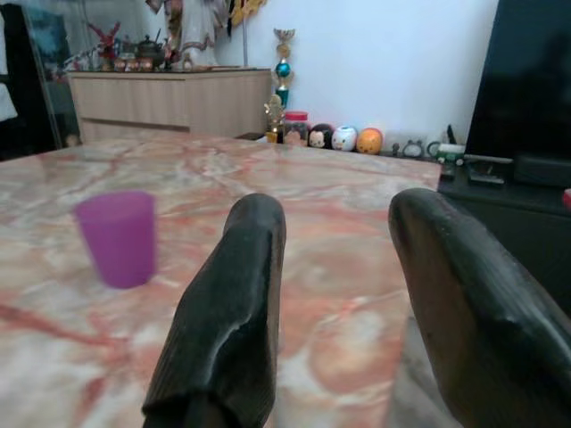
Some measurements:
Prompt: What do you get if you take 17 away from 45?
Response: 28

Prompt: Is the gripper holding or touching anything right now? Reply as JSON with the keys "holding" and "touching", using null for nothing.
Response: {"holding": null, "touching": null}

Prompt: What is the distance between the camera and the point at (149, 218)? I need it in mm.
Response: 346 millimeters

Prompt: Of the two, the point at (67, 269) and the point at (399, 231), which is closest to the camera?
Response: the point at (399, 231)

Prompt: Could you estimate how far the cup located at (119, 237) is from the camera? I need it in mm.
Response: 327 millimeters

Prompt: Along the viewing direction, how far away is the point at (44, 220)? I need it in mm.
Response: 507 millimeters

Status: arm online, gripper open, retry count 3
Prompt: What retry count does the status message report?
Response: 3

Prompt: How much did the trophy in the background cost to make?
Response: I can't tell from a photo what the trophy cost to make.

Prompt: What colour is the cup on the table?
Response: Purple

